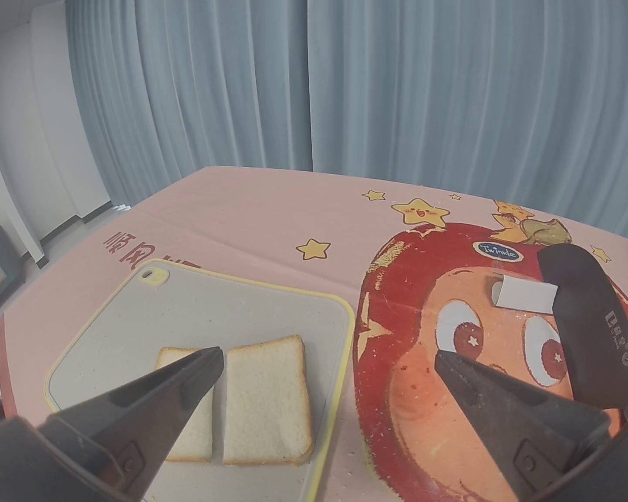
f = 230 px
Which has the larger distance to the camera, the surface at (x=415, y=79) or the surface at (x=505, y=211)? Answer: Of the two, the surface at (x=415, y=79) and the surface at (x=505, y=211), the farther is the surface at (x=415, y=79).
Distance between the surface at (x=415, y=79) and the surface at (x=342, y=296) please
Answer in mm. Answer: The Euclidean distance from the surface at (x=415, y=79) to the surface at (x=342, y=296) measures 825 millimeters.
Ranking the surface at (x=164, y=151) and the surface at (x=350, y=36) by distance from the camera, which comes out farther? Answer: Of the surface at (x=164, y=151) and the surface at (x=350, y=36), the one sitting further away is the surface at (x=164, y=151).
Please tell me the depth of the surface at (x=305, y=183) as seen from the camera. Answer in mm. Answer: Seen from the camera, the surface at (x=305, y=183) lies at a depth of 398 millimeters.
